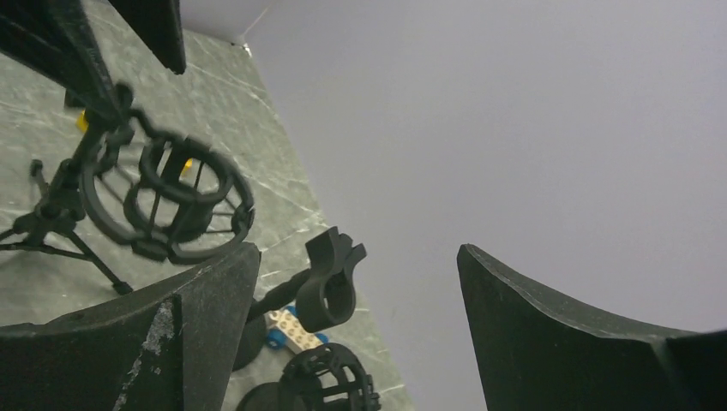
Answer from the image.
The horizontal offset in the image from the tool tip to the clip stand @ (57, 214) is 26.7 cm to the left.
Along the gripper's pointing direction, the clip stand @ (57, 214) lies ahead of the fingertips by 11.6 cm.
